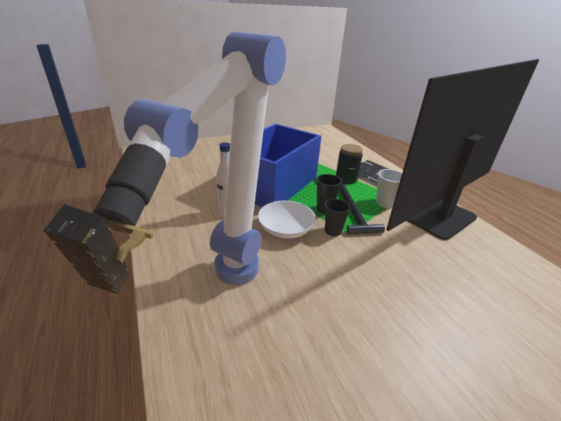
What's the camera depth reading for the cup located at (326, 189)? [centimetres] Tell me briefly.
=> Somewhere near 99.1 centimeters.
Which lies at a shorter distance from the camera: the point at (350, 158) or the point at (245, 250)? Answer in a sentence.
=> The point at (245, 250) is nearer the lens.
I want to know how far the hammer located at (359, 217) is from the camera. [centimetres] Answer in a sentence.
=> The camera is 100.1 centimeters from the hammer located at (359, 217).
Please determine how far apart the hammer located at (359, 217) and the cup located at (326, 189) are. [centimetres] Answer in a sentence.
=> The distance is about 13.4 centimeters.
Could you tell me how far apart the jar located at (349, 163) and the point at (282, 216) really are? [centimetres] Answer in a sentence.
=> My estimate is 34.8 centimeters.
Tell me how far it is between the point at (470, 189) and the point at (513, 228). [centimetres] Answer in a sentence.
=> I get 50.8 centimeters.
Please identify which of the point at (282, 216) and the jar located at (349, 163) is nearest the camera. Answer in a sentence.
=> The point at (282, 216) is closer to the camera.
